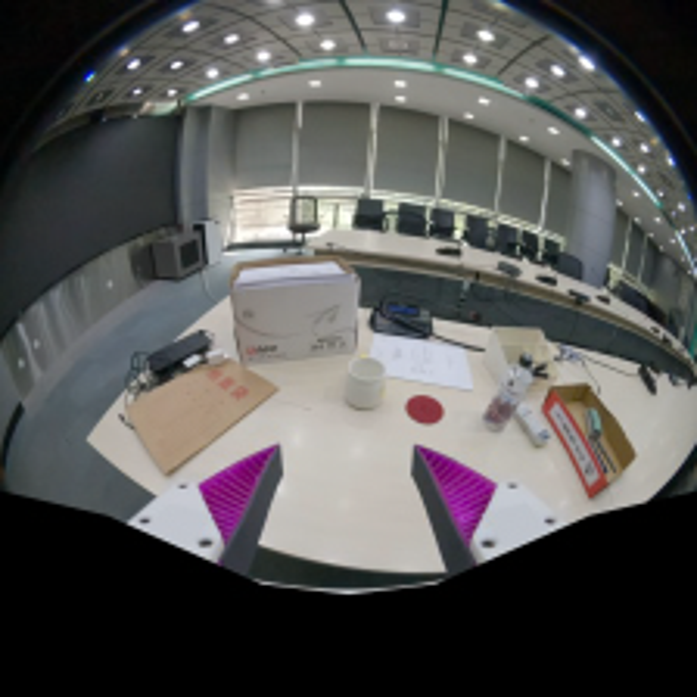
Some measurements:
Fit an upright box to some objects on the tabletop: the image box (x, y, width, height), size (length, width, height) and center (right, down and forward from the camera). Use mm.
white mug: [345, 358, 41, 53]; [85, 81, 87]; [37, 80, 600] mm

